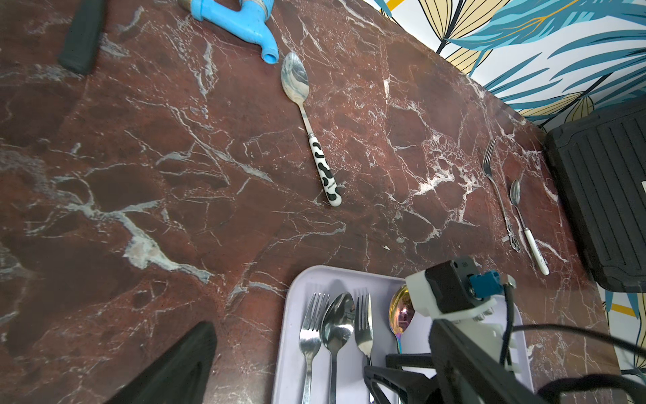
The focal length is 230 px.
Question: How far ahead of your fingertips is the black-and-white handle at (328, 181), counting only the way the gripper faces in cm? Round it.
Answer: 18 cm.

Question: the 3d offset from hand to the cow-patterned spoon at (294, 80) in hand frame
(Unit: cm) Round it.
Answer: 3 cm to the left / 9 cm up / 24 cm forward.

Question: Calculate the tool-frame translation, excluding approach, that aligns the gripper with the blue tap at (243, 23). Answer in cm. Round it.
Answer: 9 cm to the left / 14 cm up.

